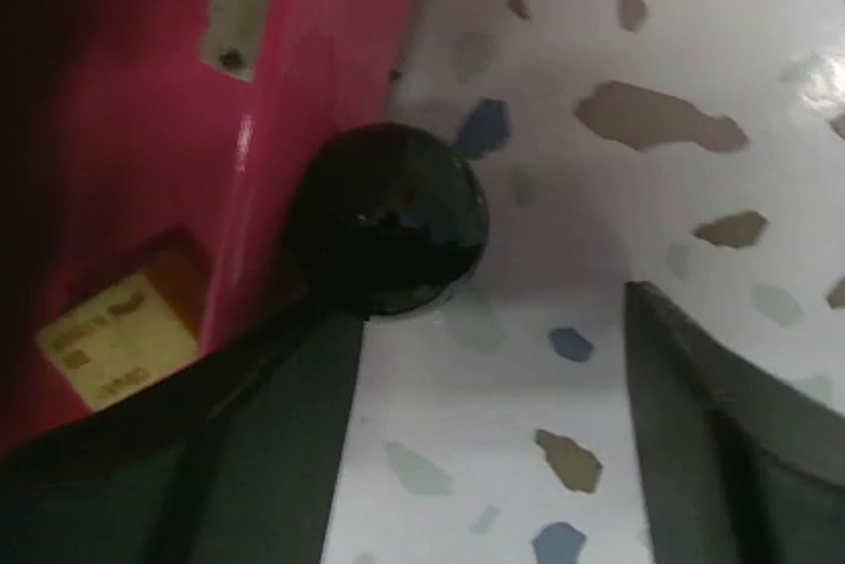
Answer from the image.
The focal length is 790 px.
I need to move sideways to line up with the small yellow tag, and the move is 73mm left.
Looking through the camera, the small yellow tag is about 152mm away.
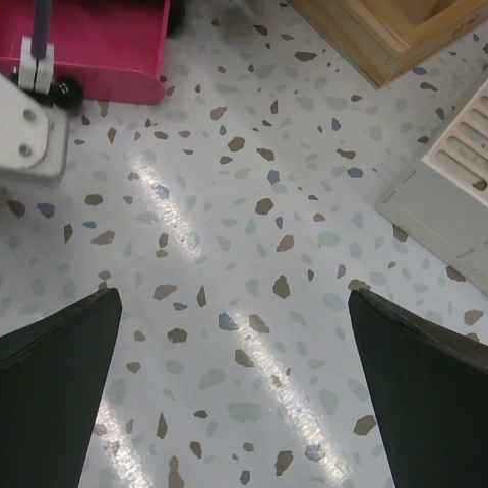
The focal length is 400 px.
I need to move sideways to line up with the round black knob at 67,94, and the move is 153mm left.
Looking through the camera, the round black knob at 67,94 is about 361mm away.
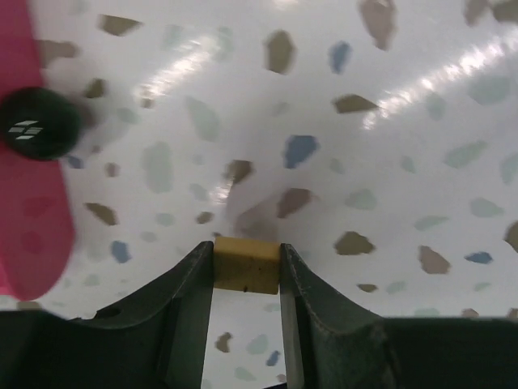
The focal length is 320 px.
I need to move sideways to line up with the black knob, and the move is 79mm left.
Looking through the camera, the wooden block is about 139mm away.
